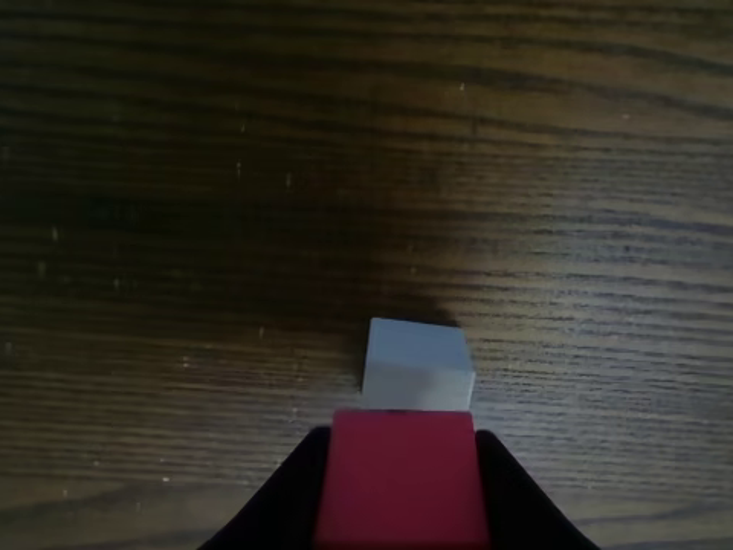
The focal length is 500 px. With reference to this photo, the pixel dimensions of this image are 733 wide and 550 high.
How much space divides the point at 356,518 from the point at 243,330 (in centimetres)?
7.9

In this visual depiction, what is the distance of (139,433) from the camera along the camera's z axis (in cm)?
15.3

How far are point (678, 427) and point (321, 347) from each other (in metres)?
0.11

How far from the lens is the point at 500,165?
0.411 feet

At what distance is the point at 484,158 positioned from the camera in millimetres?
125

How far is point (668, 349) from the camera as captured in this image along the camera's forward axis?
0.448ft

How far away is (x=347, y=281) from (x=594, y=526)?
113 mm

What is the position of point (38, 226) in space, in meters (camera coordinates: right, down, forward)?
(-0.087, -0.013, 0.137)

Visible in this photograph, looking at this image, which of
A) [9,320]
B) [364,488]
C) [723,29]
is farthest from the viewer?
[9,320]

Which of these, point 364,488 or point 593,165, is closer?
point 364,488

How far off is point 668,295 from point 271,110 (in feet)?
0.39

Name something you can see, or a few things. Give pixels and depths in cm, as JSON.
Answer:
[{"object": "white cube", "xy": [419, 367], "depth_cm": 11.3}, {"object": "red cube", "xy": [405, 477], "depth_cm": 7.9}]

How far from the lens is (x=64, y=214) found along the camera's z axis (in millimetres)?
135

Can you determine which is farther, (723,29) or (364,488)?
(723,29)

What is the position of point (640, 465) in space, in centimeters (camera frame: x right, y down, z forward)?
(8.5, 5.9, 14.8)

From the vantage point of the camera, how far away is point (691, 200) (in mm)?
125

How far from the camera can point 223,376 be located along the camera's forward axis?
146mm

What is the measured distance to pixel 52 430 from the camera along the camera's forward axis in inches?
6.07
